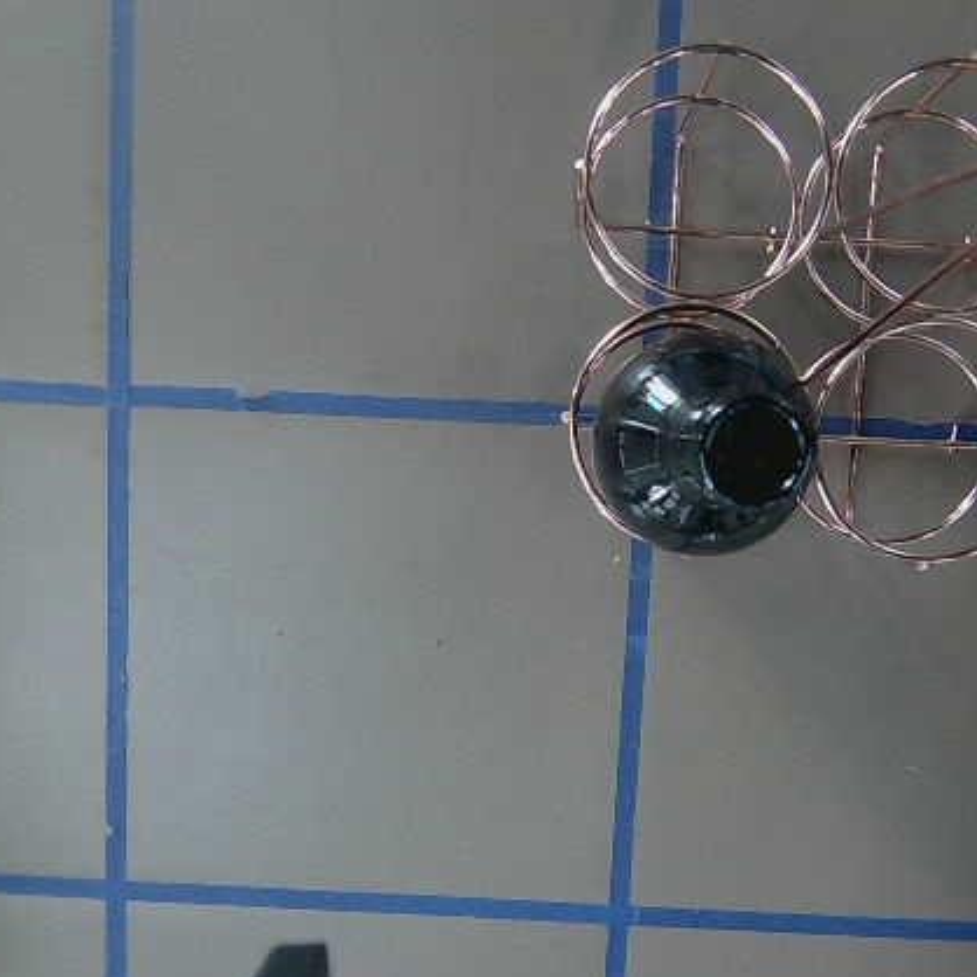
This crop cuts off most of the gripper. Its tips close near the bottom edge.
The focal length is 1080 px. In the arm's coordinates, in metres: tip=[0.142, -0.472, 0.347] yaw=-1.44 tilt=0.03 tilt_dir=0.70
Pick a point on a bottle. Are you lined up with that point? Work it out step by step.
Bottle: pixel (704, 426)
Where the gripper would land: (615, 636)
Error right in the picture: about 0.018 m
Error up in the picture: about 0.083 m
Picture right, in the arm's axes = (cos(yaw), sin(yaw)) = (cos(-1.44), sin(-1.44)) = (0.130, -0.991)
Picture up, in the arm's axes = (-sin(yaw), cos(yaw)) = (0.991, 0.130)
Move = error right * picture right + error up * picture up = 0.018 * (0.130, -0.991) + 0.083 * (0.991, 0.130) = (0.085, -0.007) m
New position = tip + move = (0.142, -0.472) + (0.085, -0.007) = (0.227, -0.479) m
Length of the move = sqrt(0.085^2 + (-0.007)^2) = 0.085 m
Lined up (within 0.02 m)? 0.085 >= 0.02, so no
